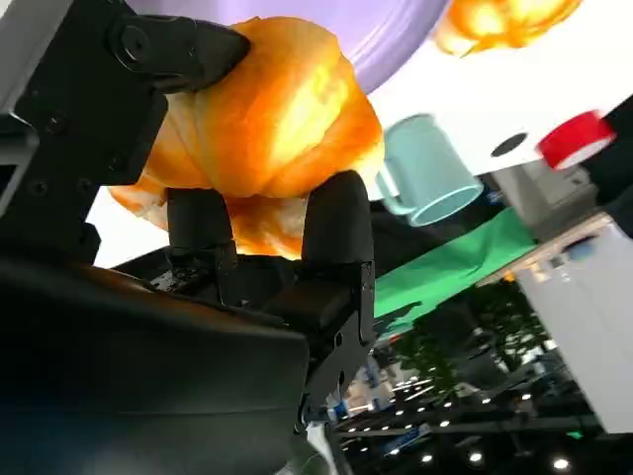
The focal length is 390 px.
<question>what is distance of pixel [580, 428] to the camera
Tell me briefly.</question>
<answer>About 3.67 meters.</answer>
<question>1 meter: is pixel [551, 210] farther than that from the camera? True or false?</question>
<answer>True</answer>
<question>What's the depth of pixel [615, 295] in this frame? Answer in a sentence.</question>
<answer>I'd say 2.02 meters.</answer>
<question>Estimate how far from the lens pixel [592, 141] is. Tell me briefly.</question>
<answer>Maybe 0.58 meters.</answer>
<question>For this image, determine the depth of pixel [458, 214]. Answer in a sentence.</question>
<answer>Its depth is about 1.01 meters.</answer>
